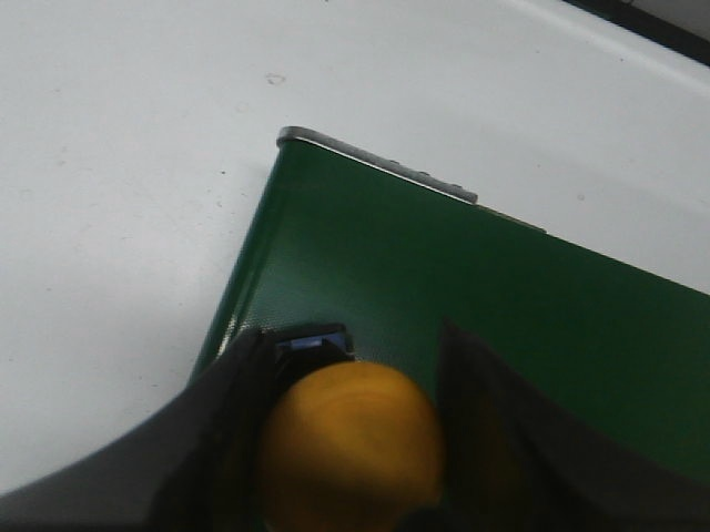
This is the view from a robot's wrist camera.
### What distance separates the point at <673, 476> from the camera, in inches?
3

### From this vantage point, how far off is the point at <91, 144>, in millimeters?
256

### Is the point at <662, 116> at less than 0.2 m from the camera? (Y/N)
N

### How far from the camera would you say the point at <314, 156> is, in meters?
0.21

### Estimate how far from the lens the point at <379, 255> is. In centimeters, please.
20

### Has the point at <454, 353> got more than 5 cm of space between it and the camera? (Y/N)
Y

